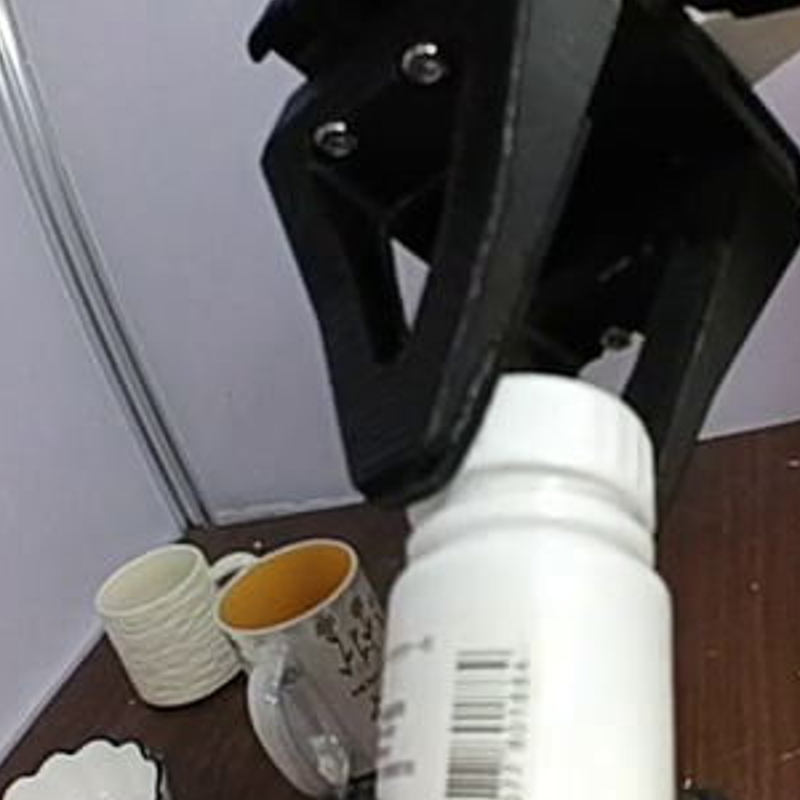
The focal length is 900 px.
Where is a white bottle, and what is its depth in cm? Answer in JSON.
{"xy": [526, 782], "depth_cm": 7.7}
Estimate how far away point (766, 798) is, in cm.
38.6
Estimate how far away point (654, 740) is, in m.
0.086
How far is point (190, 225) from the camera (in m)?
0.817
